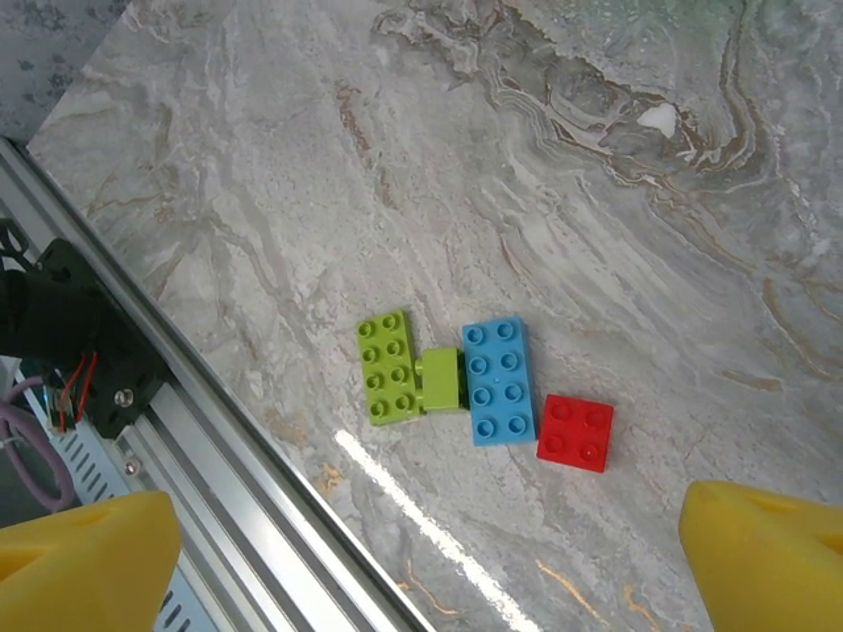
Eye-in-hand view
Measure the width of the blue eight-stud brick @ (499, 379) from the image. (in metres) 0.032 metres
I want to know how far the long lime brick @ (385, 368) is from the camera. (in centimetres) 30.0 centimetres
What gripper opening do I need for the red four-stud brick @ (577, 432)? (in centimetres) 3.2 centimetres
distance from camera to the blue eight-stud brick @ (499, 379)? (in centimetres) 26.4 centimetres
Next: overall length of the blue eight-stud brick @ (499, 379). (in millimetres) 64 millimetres
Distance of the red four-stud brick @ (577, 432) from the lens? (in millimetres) 244 millimetres
